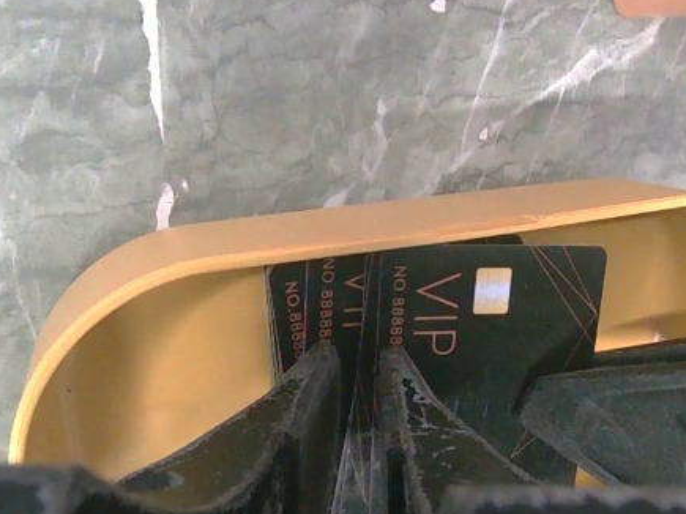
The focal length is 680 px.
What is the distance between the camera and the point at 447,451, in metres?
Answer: I'd say 0.085 metres.
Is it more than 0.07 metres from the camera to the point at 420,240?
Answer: Yep
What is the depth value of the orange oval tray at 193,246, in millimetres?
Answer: Around 132 millimetres.
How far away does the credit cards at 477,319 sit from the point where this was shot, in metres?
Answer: Looks like 0.155 metres.
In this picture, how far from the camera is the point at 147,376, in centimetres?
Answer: I'd estimate 16.3 centimetres.
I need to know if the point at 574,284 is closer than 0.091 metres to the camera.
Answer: Nope
